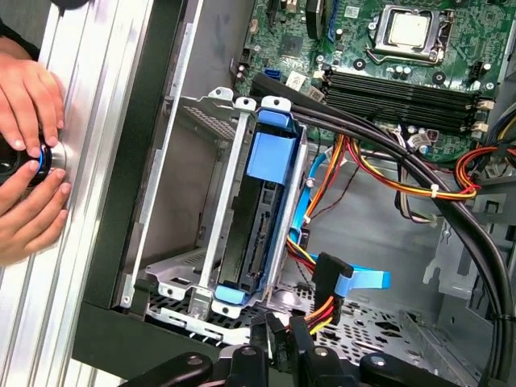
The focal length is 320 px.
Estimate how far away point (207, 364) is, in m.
0.101
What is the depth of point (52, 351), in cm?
38.1
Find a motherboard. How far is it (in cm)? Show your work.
Position in the image: (447, 46)
Edge pixels: (236, 81), (498, 81)
Span in pixels = 498 - 236 = 262 px
Real span: about 24.8 cm
Distance = focal length * real span / span in pixels = 320 * 24.8 / 262 = 30.3 cm
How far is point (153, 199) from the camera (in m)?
0.185
